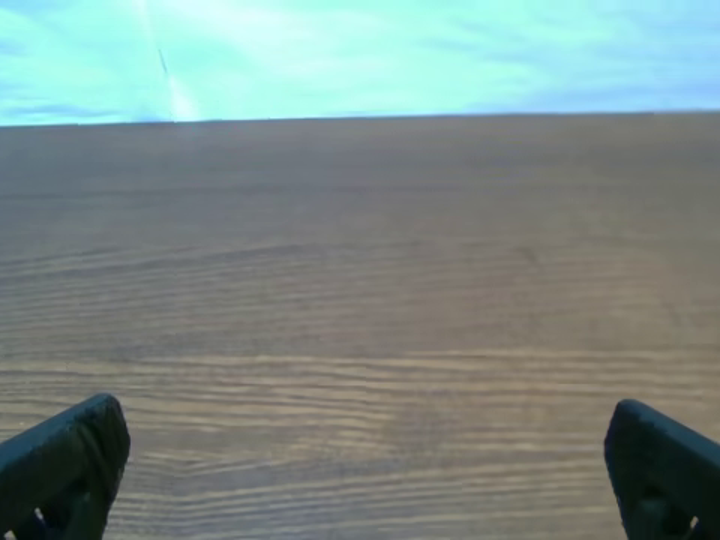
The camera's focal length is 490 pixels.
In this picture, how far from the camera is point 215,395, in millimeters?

around 307 mm

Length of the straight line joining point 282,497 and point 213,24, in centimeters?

around 51.9 cm

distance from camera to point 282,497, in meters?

around 0.255 m

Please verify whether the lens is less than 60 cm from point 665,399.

yes

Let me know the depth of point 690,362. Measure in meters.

around 0.316 m

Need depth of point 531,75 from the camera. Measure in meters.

around 0.604 m

